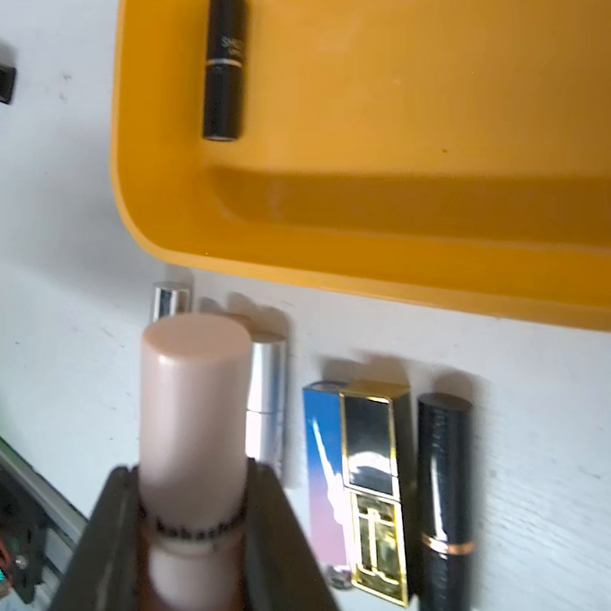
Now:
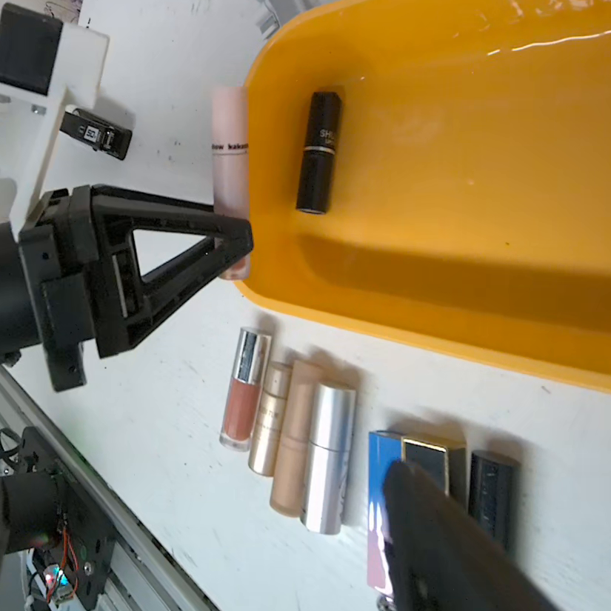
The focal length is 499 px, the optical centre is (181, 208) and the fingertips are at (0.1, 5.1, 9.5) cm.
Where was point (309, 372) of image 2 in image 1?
[232, 327]
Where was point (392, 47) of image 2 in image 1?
out of view
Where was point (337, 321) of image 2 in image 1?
[254, 271]
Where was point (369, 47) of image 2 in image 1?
out of view
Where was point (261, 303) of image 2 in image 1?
[170, 257]
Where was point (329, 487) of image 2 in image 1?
[265, 452]
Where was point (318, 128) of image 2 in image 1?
[219, 36]
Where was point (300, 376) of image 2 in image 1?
[221, 335]
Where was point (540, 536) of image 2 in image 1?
[496, 480]
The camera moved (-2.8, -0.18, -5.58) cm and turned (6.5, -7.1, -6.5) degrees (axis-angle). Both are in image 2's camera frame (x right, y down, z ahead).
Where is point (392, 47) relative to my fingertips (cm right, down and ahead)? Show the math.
Same point in image 1: out of view, so can't triangulate
Depth ≈ 28.7 cm
Right of the camera ≈ 12.1 cm
Down from the camera ≈ -8.6 cm
From the fingertips = (right, down, depth) - fingertips = (12.1, -8.6, 28.7) - (0.1, 5.1, 9.5) = (12.0, -13.7, 19.2) cm
If I closed now, would that point be between the fingertips? no
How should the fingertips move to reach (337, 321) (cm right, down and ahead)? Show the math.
Same point in image 1: (254, 271)
Lens distortion: small
Without the rotation = (254, 271) rotated by (-6.5, 7.1, 6.5) degrees = (310, 344)
Parallax in x = 310 - 337 = -27 px
Pixels from centre = 310 - 181 = 129 px
Depth = (focal length · move right - pixels from centre · move ahead) / parallax = (499 · (-2.8) - 129 · (-5.58)) / (-27) = (-1397.2 - (-719.82)) / (-27) = -677.38 / (-27) = 25.1 cm
Right of the camera ≈ 7.9 cm
Down from the camera ≈ 5.4 cm
From the fingertips = (right, down, depth) - fingertips = (7.9, 5.4, 25.1) - (0.1, 5.1, 9.5) = (7.8, 0.3, 15.6) cm
If I closed now, would that point be between the fingertips? no
